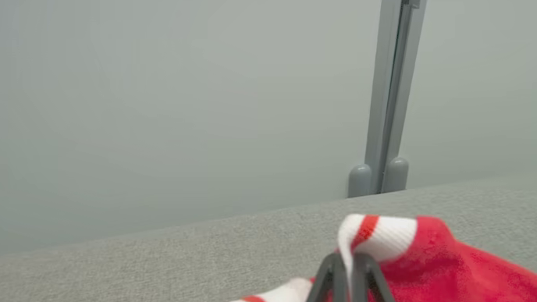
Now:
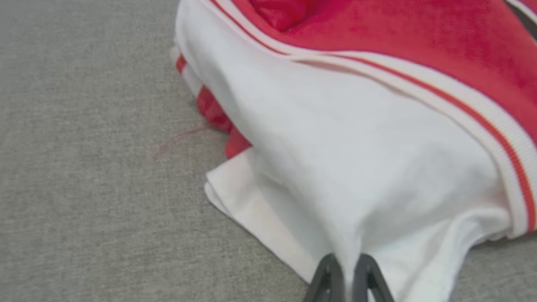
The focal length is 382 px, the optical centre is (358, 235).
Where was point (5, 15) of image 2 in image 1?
out of view
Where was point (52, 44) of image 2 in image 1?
out of view
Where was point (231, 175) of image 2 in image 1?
out of view
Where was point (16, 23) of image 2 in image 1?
out of view
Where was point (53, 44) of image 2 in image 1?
out of view
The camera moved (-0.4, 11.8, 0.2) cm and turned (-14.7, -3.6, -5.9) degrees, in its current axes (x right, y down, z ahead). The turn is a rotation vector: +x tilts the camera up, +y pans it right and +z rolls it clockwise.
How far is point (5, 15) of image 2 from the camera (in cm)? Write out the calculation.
Same point in image 1: out of view, so can't triangulate
Estimated depth ≈ 19.5 cm
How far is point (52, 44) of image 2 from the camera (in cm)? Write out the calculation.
Same point in image 1: out of view, so can't triangulate
Estimated depth ≈ 17.9 cm
